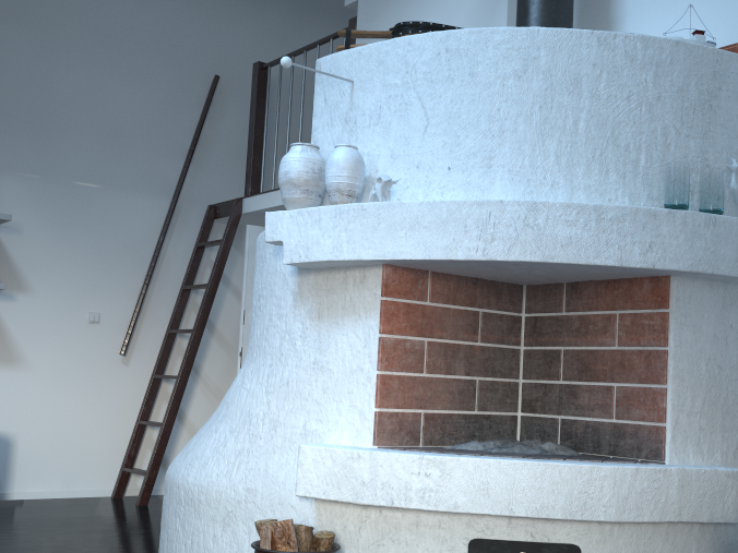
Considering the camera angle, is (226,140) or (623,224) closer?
(623,224)

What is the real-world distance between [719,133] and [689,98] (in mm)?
192

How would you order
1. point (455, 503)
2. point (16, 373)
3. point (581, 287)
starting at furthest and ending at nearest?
point (16, 373) > point (581, 287) > point (455, 503)

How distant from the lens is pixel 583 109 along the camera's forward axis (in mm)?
3674

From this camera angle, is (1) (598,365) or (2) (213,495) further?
(2) (213,495)

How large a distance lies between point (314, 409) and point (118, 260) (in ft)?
12.2

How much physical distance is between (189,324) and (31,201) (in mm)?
1453

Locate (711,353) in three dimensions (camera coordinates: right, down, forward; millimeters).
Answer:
(1317, 297, 3639)

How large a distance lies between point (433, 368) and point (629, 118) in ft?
4.08

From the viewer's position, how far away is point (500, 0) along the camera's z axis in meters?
5.16

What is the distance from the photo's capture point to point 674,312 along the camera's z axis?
360 cm

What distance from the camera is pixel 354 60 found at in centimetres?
409

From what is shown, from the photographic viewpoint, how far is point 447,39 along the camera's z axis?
383 centimetres

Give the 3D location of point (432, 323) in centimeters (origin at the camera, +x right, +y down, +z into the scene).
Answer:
(26, 19, 390)

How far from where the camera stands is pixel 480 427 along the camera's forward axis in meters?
4.03

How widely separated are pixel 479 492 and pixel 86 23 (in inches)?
206

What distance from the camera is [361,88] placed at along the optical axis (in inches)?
159

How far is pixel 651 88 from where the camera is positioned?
3705 millimetres

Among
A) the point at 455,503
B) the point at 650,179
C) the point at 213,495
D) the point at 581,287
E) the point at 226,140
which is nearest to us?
the point at 455,503

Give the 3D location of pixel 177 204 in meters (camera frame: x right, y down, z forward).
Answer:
(-1.46, -0.55, 7.56)

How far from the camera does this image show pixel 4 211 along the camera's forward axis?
682cm

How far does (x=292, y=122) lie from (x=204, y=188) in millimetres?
1007

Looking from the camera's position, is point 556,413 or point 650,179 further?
point 556,413
